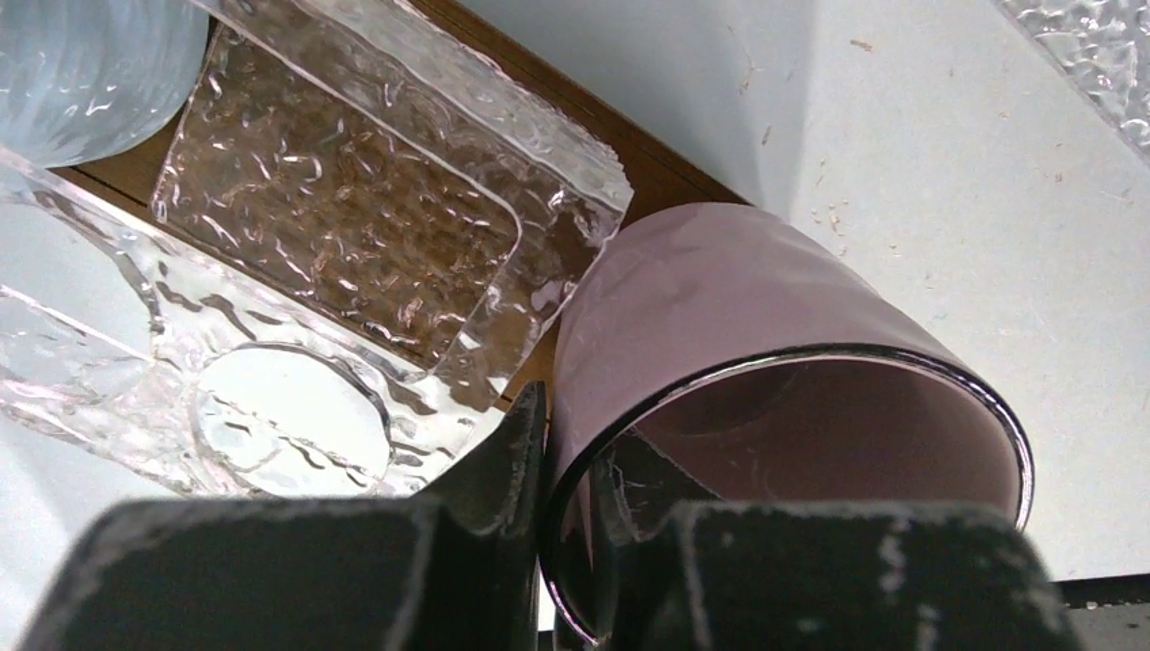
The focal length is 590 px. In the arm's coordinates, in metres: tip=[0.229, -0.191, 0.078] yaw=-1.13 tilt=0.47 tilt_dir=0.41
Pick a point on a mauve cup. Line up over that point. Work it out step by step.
Mauve cup: at (684, 426)
Spot straight below the gripper: (572, 304)
Error right in the picture ≈ 0.033 m
Error up in the picture ≈ -0.020 m
Picture right, in the arm's axes = (cos(yaw), sin(yaw)) = (cos(-1.13), sin(-1.13)) = (0.427, -0.904)
Picture up, in the arm's axes = (-sin(yaw), cos(yaw)) = (0.904, 0.427)
Move = error right × picture right + error up × picture up = 0.033 × (0.427, -0.904) + (-0.020) × (0.904, 0.427) = (-0.004, -0.038) m
New position = tip + move = (0.229, -0.191) + (-0.004, -0.038) = (0.225, -0.229) m
Length of the move = √((-0.004)² + (-0.038)²) = 0.038 m
Lined up to begin with (within 0.02 m)? 0.038 ≥ 0.02, so no
